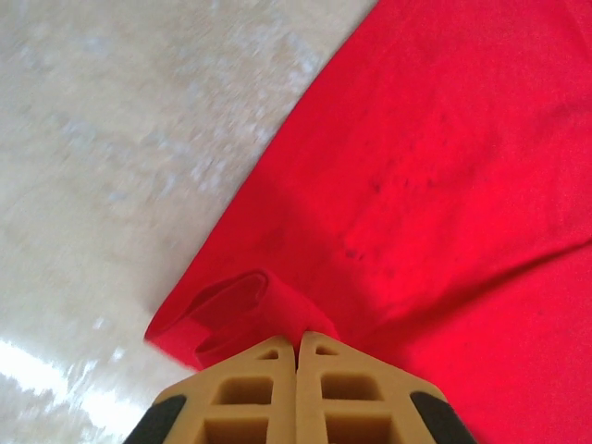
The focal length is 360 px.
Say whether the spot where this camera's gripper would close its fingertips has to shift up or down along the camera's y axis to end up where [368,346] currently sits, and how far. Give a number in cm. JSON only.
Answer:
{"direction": "down", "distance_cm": 3.4}

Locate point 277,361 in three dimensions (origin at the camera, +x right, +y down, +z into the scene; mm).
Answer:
(-3, 30, 76)

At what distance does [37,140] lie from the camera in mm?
143

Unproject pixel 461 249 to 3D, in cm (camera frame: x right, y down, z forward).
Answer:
(9.9, 1.7, 21.1)

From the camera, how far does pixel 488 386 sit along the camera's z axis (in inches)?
8.69

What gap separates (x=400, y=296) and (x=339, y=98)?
0.111 m

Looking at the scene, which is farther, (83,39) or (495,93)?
(495,93)

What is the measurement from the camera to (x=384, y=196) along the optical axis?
0.639ft

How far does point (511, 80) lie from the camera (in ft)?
0.721

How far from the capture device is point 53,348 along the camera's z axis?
0.146 m

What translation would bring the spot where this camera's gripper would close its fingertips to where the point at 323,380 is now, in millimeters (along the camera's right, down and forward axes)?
(5, -3, -23)

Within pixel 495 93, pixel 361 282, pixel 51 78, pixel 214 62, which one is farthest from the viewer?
pixel 495 93

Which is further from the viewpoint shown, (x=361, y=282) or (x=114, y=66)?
(x=361, y=282)

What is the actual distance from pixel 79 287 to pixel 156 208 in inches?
1.77

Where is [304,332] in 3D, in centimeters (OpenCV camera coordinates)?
(0.3, 2.8, 9.0)

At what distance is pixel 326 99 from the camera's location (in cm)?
18.2

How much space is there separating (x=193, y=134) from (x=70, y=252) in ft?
0.235

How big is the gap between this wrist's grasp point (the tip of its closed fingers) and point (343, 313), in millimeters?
99

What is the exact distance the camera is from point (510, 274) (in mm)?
224

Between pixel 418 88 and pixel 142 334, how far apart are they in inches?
7.37

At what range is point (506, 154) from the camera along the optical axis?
8.67 inches

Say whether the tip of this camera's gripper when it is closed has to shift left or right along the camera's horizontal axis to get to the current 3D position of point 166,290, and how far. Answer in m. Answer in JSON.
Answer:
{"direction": "left", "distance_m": 0.057}

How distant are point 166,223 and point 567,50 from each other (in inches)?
10.81

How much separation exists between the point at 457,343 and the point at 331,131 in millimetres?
143

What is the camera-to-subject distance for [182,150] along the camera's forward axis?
161 mm

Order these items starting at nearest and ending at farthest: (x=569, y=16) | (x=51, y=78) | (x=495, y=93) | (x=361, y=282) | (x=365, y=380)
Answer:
(x=365, y=380) → (x=51, y=78) → (x=361, y=282) → (x=495, y=93) → (x=569, y=16)

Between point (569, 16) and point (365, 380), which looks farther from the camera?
point (569, 16)
